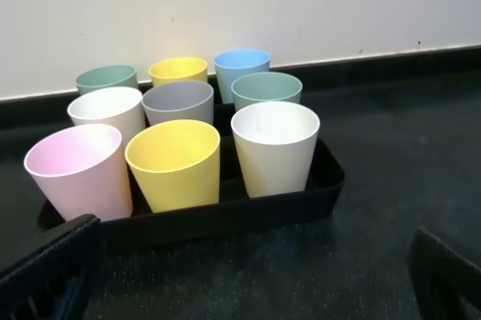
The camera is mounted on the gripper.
[request] If this photo were flipped vertically, which side of the pink cup at 80,173 would the white cup at 275,149 appear on, right or left?
[1] left
[2] right
[reply] 2
[request] If a scanner bar swept this photo starting at its right side, which would it pass over later, the white cup at 275,149 or the pink cup at 80,173?
[1] the pink cup
[2] the white cup
[reply] 1
